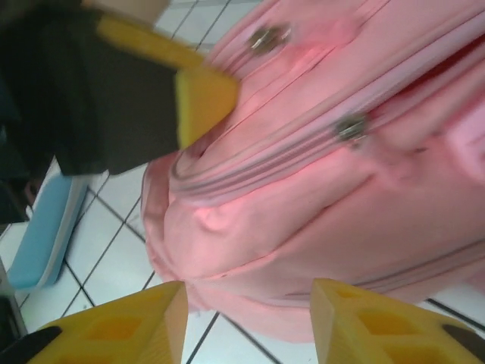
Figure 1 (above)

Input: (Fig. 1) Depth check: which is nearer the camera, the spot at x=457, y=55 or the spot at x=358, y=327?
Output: spot at x=358, y=327
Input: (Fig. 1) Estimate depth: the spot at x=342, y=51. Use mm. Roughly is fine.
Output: 107
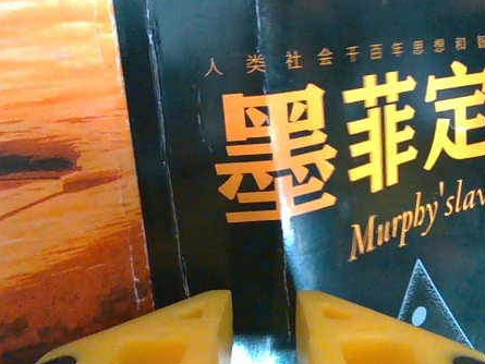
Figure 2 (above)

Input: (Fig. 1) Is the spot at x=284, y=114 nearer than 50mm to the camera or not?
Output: No.
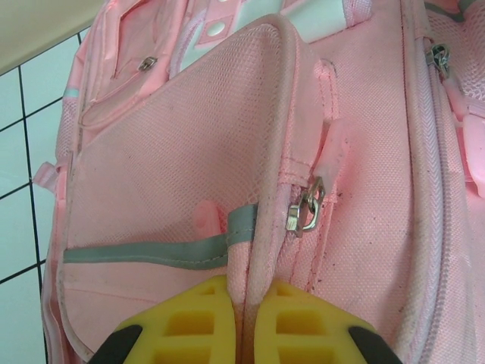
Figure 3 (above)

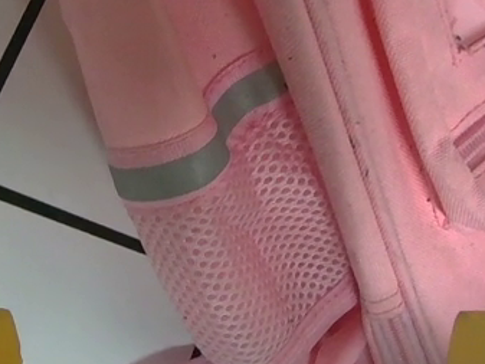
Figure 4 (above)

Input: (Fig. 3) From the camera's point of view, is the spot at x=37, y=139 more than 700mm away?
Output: No.
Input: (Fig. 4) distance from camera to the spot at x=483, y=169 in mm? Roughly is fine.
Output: 160
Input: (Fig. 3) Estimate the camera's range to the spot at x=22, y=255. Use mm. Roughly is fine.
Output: 321
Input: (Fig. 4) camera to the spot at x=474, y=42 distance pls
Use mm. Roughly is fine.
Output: 156
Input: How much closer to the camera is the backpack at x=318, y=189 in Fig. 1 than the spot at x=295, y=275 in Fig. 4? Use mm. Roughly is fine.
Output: 55
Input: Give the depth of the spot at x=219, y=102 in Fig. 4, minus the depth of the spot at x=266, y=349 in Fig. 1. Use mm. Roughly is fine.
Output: -106
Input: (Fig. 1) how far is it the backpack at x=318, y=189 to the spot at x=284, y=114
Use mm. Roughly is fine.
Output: 32
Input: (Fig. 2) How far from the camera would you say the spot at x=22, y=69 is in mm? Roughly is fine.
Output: 67
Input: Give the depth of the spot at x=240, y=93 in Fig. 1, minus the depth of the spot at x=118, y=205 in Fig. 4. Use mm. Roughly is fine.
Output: -42
